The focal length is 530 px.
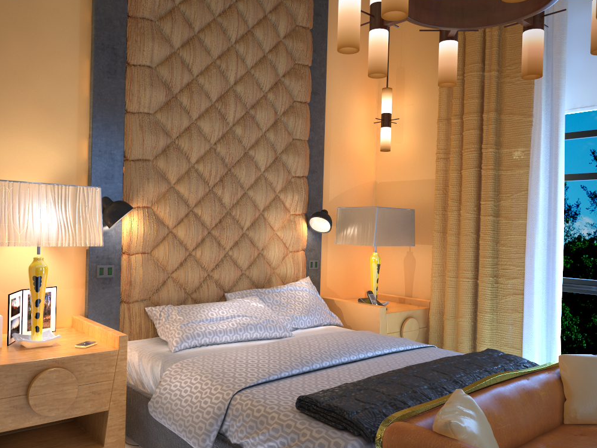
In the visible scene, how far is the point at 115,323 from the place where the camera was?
3.23 metres

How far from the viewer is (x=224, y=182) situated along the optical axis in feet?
12.1

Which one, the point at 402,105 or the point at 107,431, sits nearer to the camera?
the point at 107,431

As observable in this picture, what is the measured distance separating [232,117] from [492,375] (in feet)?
7.89

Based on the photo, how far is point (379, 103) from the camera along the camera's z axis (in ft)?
16.0

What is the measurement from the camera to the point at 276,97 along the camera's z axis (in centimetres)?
399

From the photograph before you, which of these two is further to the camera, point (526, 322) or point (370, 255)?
point (370, 255)

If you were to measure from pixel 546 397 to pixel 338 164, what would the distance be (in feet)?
8.74

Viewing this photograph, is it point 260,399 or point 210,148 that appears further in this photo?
point 210,148

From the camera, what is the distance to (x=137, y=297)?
3295 mm

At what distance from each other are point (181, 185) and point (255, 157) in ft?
2.14

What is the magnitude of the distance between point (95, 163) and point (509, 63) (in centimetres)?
287

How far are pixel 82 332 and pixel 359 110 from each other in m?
2.97

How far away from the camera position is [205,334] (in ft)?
10.1

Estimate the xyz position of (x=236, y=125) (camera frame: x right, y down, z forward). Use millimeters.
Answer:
(-440, -701, 3778)

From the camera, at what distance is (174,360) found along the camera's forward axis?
9.23ft

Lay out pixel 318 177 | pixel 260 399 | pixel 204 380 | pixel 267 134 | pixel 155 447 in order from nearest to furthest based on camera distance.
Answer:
pixel 260 399 < pixel 204 380 < pixel 155 447 < pixel 267 134 < pixel 318 177

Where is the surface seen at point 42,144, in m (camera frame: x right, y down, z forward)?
(-1.45, -0.45, 3.00)

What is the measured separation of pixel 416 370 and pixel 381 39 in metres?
1.50

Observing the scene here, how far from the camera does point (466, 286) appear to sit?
3.90 meters

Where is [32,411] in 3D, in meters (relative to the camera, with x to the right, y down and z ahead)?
(-1.18, 0.83, 2.33)

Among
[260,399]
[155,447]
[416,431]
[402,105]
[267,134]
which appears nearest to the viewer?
[416,431]

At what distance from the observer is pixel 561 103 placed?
3563mm
